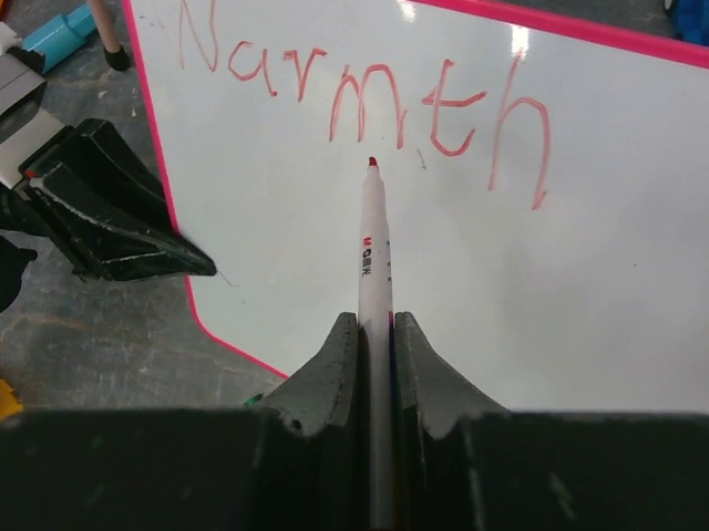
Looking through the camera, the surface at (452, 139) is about 8.4 inches away.
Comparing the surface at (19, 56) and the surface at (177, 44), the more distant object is the surface at (19, 56).
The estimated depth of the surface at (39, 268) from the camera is 19.9 inches.
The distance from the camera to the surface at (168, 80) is 10.5 inches.
